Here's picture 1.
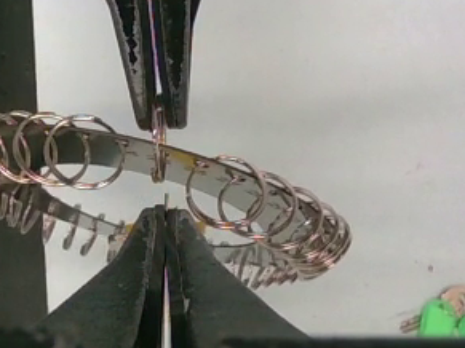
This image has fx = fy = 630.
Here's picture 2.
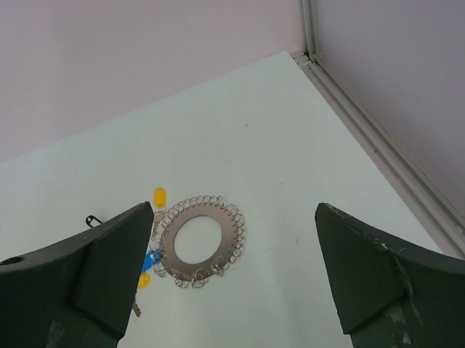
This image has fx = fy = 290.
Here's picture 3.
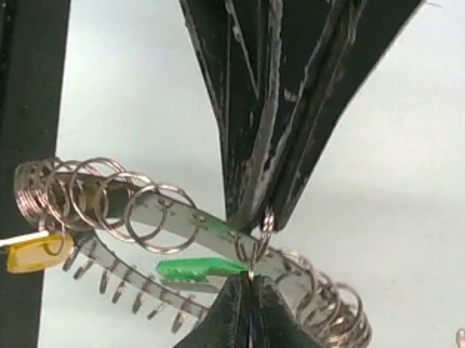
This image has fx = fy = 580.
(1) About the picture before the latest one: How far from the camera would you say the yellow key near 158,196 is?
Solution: Close to 53.4 centimetres.
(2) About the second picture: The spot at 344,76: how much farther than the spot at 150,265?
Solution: The gap is 20.4 centimetres.
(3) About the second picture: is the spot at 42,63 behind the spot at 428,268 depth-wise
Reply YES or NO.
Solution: YES
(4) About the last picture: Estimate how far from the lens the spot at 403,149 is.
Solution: The camera is 48.0 centimetres from the spot at 403,149.
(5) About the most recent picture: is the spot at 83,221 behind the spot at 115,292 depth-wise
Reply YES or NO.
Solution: NO
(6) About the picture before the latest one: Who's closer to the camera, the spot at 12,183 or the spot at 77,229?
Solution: It looks like the spot at 77,229 is nearer.
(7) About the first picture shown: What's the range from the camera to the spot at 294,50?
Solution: It's roughly 44.8 centimetres from the lens.
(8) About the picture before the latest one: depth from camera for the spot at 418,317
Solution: It's about 6.7 centimetres away.
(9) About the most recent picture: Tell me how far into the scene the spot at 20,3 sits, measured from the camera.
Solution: 41.6 centimetres from the camera.
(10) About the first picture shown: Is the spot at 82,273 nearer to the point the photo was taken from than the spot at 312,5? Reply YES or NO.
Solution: YES
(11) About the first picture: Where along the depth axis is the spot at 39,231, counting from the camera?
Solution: Somewhere near 38.6 centimetres.
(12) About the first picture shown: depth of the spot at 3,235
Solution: It's roughly 38.1 centimetres from the lens.
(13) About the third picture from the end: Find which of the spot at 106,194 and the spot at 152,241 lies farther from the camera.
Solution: The spot at 106,194 lies farther out.
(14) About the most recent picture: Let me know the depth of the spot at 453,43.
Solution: 53.3 centimetres, roughly.
